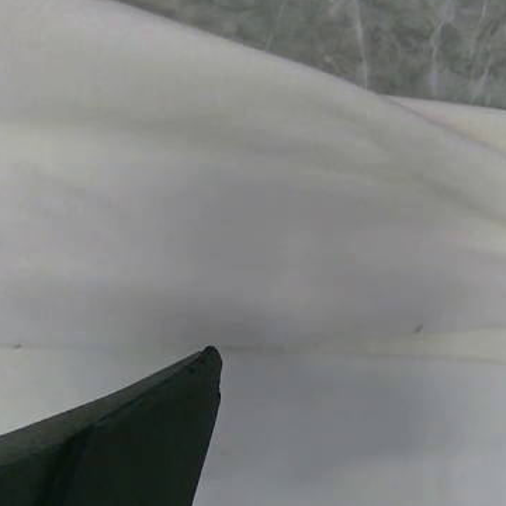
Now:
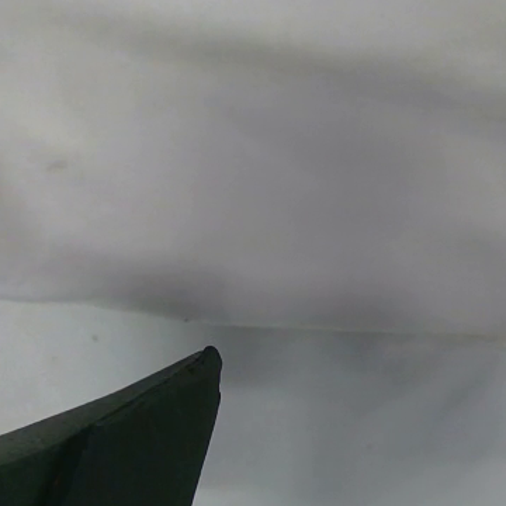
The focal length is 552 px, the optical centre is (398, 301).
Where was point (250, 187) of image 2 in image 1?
[134, 218]
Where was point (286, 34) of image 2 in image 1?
[153, 90]
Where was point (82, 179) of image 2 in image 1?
out of view
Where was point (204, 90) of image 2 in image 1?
[85, 139]
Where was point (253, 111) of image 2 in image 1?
[130, 154]
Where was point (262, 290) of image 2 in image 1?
[152, 305]
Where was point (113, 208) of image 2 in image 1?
[8, 244]
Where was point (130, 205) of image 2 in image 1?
[24, 240]
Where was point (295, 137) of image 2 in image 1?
[169, 173]
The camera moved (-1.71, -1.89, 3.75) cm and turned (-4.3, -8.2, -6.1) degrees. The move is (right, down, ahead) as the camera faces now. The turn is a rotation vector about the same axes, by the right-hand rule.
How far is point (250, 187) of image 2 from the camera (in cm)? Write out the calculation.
Match in image 1: (134, 218)
Lens distortion: small
With the camera's turn undone = (134, 218) rotated by (4.3, 8.2, 6.1) degrees = (234, 158)
Shift in y = 158 - 187 = -29 px
Pixels from centre = 158 - 301 = -143 px
Depth = (focal length * move down - pixels from centre * move ahead) / shift = (552 * (-1.89) - (-143) * 3.75) / (-29) = (-1043.28 - (-536.25)) / (-29) = -507.03 / (-29) = 17.5 cm
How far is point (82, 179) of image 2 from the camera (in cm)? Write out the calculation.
Match in image 1: out of view, so can't triangulate
Depth ~ 15.7 cm
